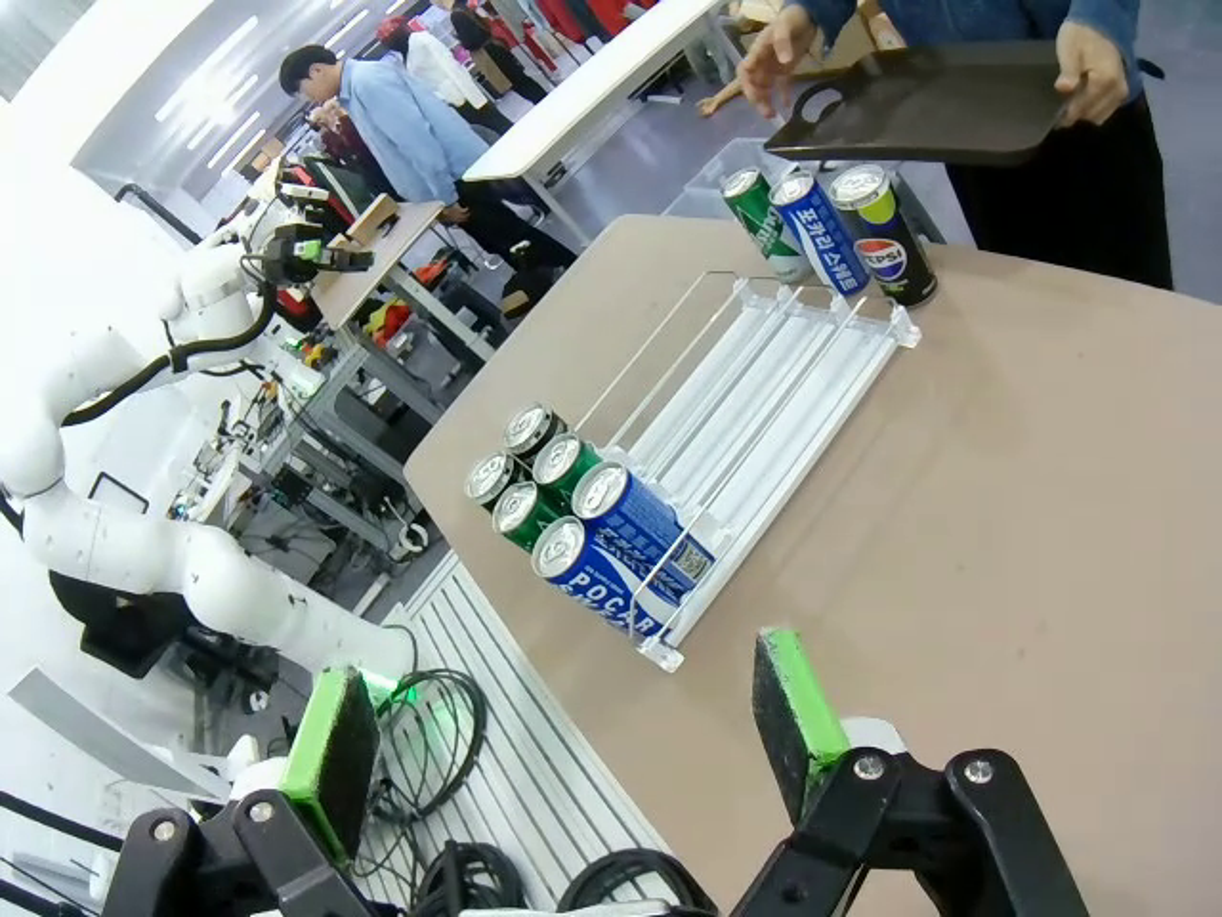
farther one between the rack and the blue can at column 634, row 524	The rack
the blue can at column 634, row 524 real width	6 cm
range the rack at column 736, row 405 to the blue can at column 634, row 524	23 cm
